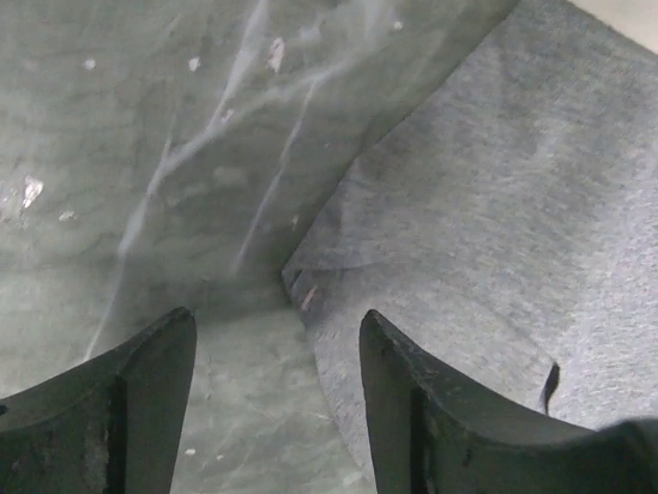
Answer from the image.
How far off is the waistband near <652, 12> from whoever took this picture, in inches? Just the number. 6.2
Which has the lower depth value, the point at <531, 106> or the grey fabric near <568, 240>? point at <531, 106>
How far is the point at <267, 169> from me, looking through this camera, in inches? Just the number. 5.4
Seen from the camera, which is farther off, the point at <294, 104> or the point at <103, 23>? point at <294, 104>
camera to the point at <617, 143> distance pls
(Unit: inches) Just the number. 6.9
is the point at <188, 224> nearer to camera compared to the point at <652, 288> Yes.
